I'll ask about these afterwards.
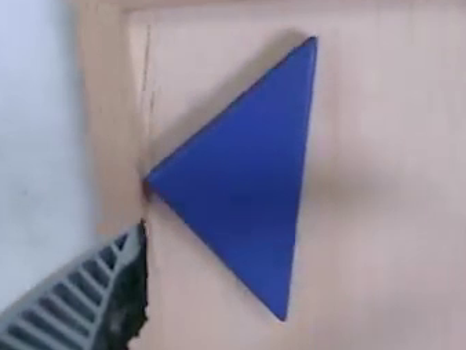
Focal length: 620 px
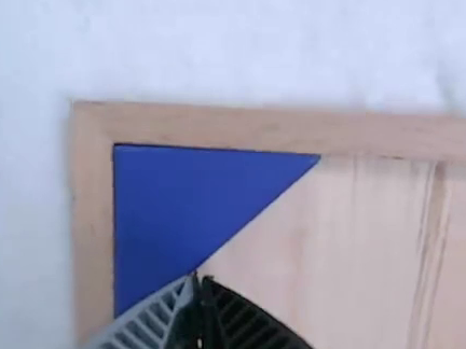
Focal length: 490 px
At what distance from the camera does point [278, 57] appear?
12.4 cm.

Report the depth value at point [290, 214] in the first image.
15.7 cm.

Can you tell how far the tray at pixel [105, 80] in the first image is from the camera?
14.6 cm.

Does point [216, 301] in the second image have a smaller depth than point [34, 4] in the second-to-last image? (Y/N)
Y.

